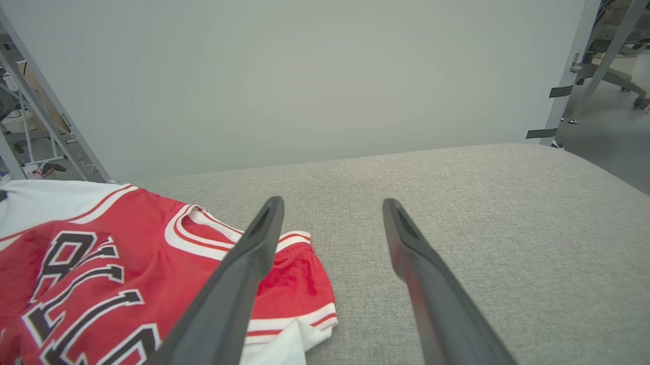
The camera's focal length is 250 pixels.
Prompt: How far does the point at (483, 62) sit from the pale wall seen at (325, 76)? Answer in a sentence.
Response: The distance of the pale wall seen at (325, 76) from the point at (483, 62) is about 0.32 m.

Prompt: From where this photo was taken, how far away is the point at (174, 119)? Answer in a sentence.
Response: In camera coordinates, the point at (174, 119) has a depth of 0.61 m.

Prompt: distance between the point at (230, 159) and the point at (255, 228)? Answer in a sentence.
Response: distance from the point at (230, 159) to the point at (255, 228) is roughly 0.62 m

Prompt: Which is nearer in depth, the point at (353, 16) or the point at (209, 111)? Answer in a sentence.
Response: Of the point at (353, 16) and the point at (209, 111), the one in front from the camera's view is the point at (353, 16).

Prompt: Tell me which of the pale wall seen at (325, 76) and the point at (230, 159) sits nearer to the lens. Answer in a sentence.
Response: Between the pale wall seen at (325, 76) and the point at (230, 159), the one that comes first in depth is the pale wall seen at (325, 76).

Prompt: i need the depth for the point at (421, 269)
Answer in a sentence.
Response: Measured from the camera, the point at (421, 269) is 0.07 m away.

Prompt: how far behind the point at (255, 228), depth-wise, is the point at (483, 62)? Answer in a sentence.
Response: The depth of the point at (483, 62) exceeds that of the point at (255, 228) by 0.39 m.

